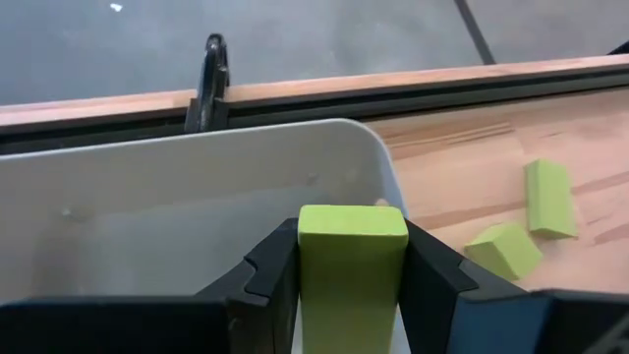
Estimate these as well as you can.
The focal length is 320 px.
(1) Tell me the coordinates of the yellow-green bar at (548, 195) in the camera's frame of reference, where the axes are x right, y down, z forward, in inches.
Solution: 7.4, 0.5, 10.0
